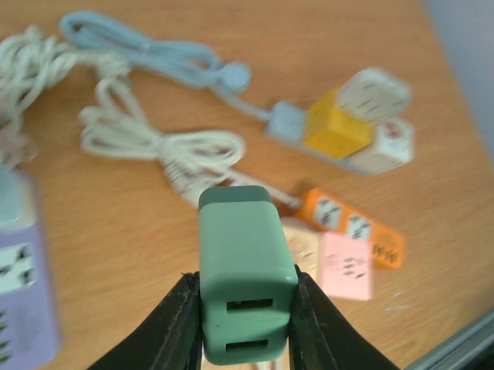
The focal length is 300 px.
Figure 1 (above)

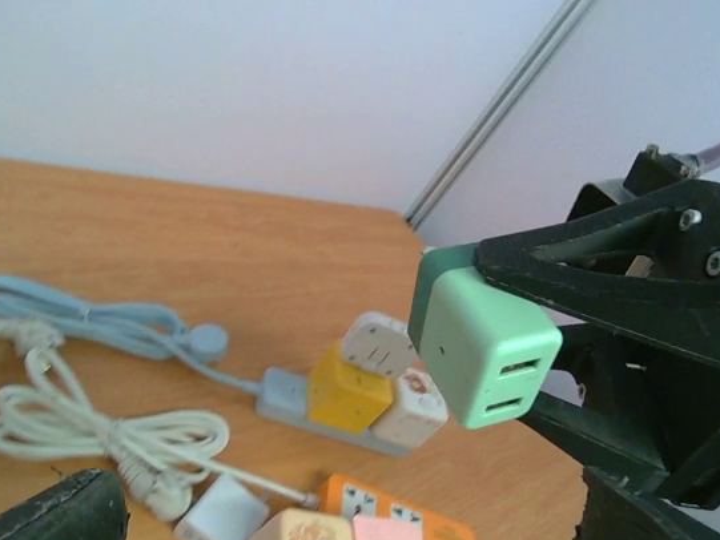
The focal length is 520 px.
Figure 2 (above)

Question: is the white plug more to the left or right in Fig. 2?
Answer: left

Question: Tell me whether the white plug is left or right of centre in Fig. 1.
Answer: right

